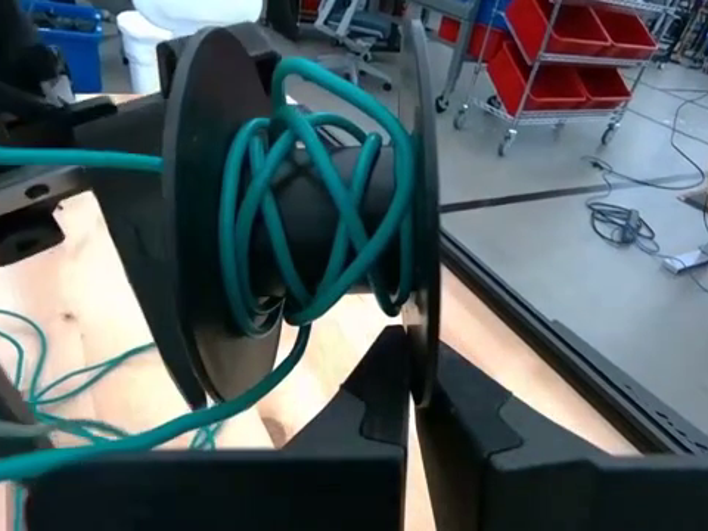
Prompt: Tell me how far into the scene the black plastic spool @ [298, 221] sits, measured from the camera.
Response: 4 in

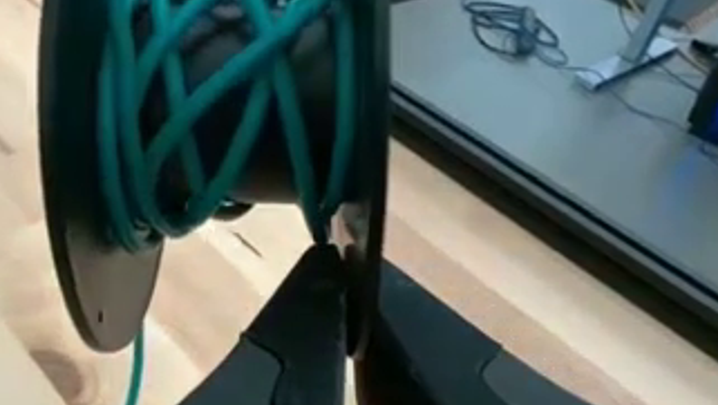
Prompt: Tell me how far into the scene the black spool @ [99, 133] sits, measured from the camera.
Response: 4 in

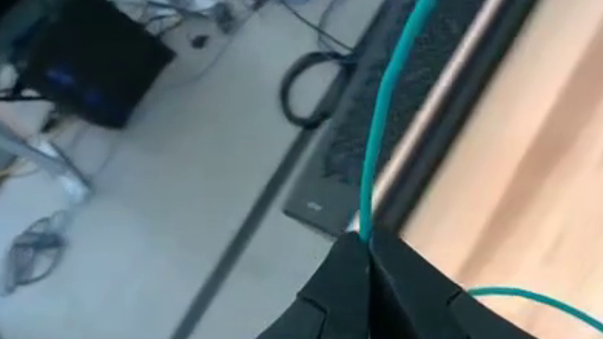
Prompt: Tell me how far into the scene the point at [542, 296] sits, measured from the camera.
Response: 11 in

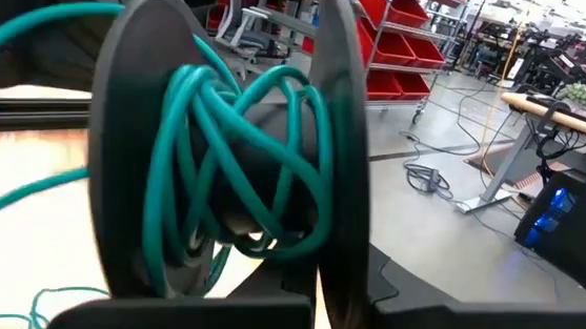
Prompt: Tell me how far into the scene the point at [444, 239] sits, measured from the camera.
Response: 75 in

